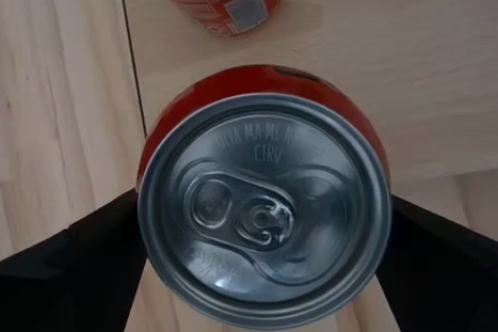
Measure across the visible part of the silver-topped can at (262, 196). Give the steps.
Actual size ≈ 5.9 cm
Opposite edges: (139, 201), (388, 192)
Size in pixels = √((388 − 139)² + (201 − 192)²) = 249 px
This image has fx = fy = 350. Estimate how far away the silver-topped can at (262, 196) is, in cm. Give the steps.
Distance = focal length × actual size / size in pixels = 350 × 5.9 / 249 = 8.3 cm
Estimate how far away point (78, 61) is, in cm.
27.5
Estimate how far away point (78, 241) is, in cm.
6.8
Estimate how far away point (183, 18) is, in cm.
20.6
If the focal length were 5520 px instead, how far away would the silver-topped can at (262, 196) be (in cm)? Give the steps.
Distance = focal length × actual size / size in pixels = 5520 × 5.9 / 249 = 130.8 cm
